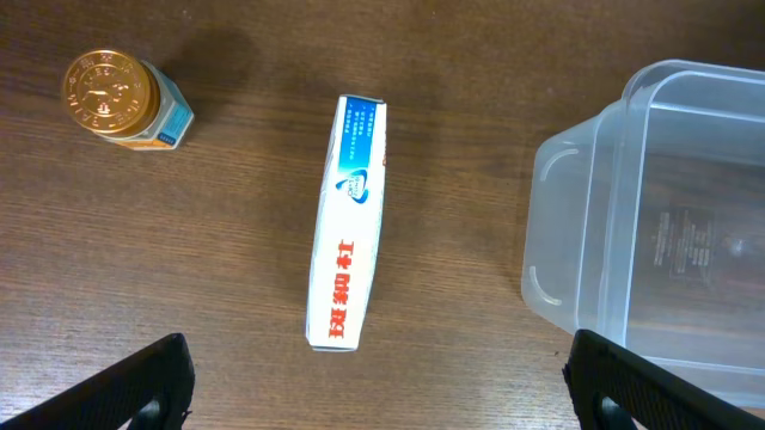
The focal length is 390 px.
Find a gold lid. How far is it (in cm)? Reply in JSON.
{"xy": [110, 94], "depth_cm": 17.3}
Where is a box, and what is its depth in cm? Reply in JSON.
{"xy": [349, 216], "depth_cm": 18.7}
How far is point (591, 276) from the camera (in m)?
0.160
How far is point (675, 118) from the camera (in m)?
0.192
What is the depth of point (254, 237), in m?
0.230
